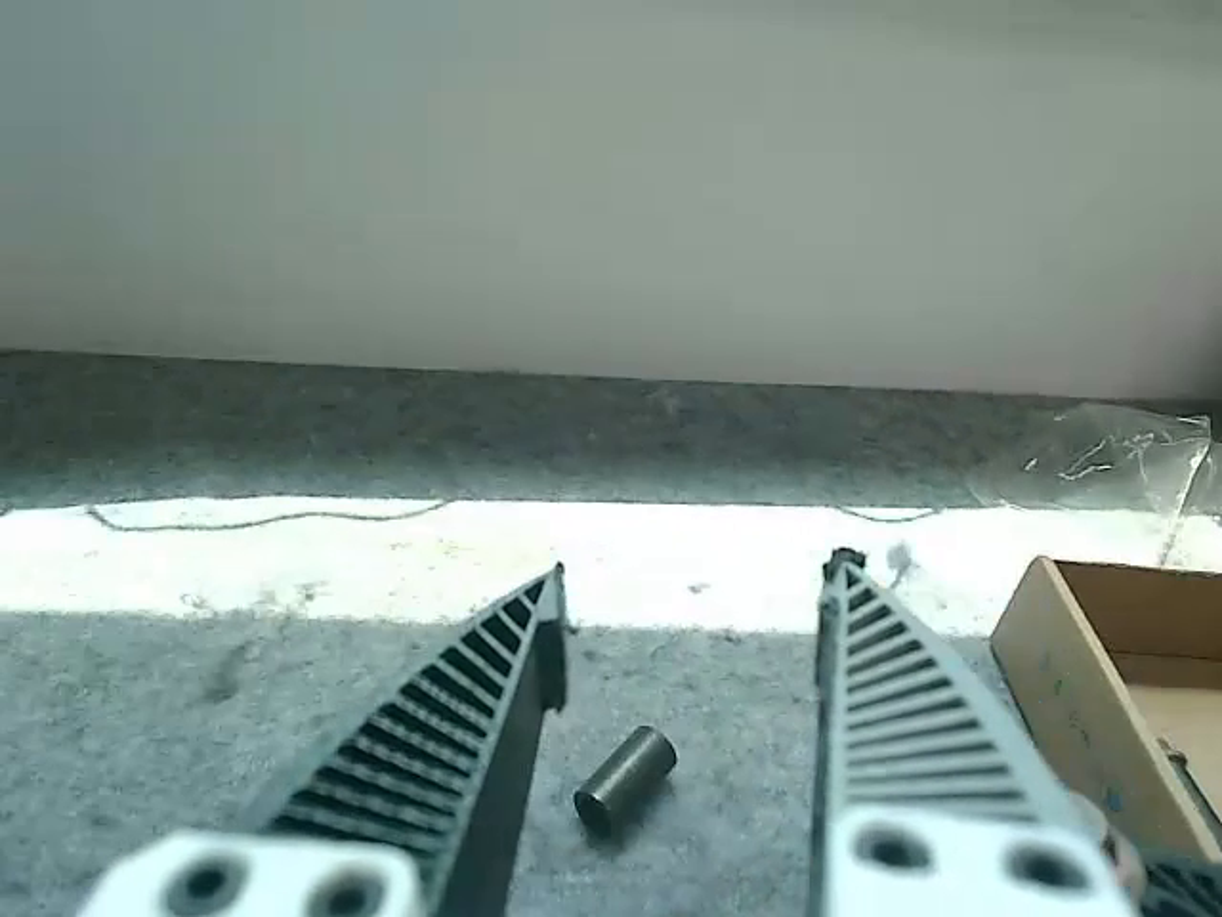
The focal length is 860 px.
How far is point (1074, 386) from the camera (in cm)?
55.9
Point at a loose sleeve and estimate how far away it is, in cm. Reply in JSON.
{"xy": [629, 778], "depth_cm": 27.5}
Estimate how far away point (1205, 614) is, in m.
0.353
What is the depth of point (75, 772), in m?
0.270
